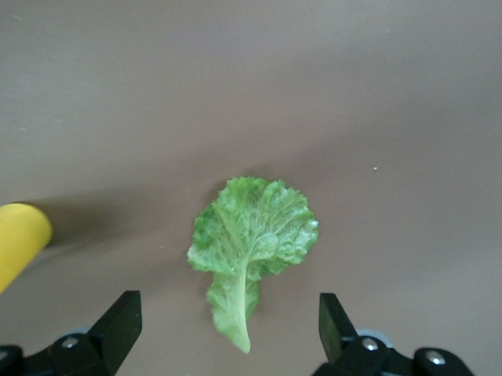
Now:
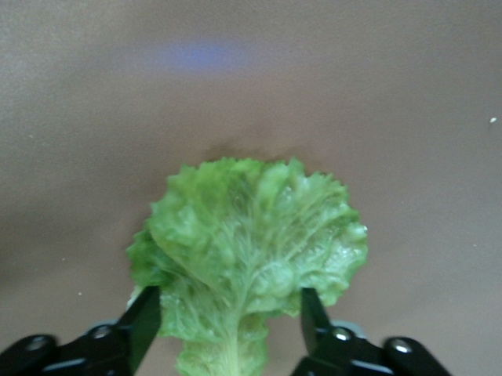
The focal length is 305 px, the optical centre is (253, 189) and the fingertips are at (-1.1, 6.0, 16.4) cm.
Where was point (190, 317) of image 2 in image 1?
[222, 260]
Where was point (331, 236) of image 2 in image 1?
[299, 225]
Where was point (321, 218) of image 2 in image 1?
[294, 213]
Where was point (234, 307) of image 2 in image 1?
[245, 255]
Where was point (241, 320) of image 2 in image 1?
[248, 265]
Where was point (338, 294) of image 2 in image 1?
[301, 257]
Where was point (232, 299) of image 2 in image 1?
[245, 249]
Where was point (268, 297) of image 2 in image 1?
[264, 250]
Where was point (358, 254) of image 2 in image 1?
[313, 236]
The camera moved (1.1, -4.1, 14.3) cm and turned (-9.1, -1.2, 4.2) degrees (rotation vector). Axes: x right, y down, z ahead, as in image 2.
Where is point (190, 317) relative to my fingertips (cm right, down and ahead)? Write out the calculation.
In image 1: (222, 260)
Lens distortion: small
With the camera's turn undone = (222, 260) rotated by (9.1, 1.2, -4.2) degrees = (233, 212)
Parallax in y = 212 - 317 = -105 px
Pixels from centre = 212 - 189 = 23 px
Depth = (focal length * move down - pixels from centre * move ahead) / parallax = (305 * (-4.1) - 23 * 14.3) / (-105) = (-1250.5 - 328.9) / (-105) = -1579.4 / (-105) = 15.0 cm
Right of the camera = (x - centre x) * depth / focal length = (190 - 253) * 15.0 / 305 = -3.1 cm
Down from the camera = (y - centre y) * depth / focal length = (317 - 189) * 15.0 / 305 = 6.3 cm
Offset = (right, down, depth) - fingertips = (-3.1, 6.3, 15.0) - (-1.1, 6.0, 16.4) = (-2.0, 0.3, -1.4) cm
Between the fingers? maybe
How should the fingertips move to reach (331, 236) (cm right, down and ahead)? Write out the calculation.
In image 1: (299, 225)
Lens distortion: small
With the camera's turn undone = (299, 225) rotated by (9.1, 1.2, -4.2) degrees = (306, 173)
Parallax in y = 173 - 236 = -63 px
Pixels from centre = 173 - 189 = -16 px
Depth = (focal length * move down - pixels from centre * move ahead) / parallax = (305 * (-4.1) - (-16) * 14.3) / (-63) = (-1250.5 - (-228.8)) / (-63) = -1021.7 / (-63) = 16.2 cm
Right of the camera = (x - centre x) * depth / focal length = (331 - 253) * 16.2 / 305 = 4.1 cm
Down from the camera = (y - centre y) * depth / focal length = (236 - 189) * 16.2 / 305 = 2.5 cm
Offset = (right, down, depth) - fingertips = (4.1, 2.5, 16.2) - (-1.1, 6.0, 16.4) = (5.2, -3.5, -0.2) cm
Between the fingers? no
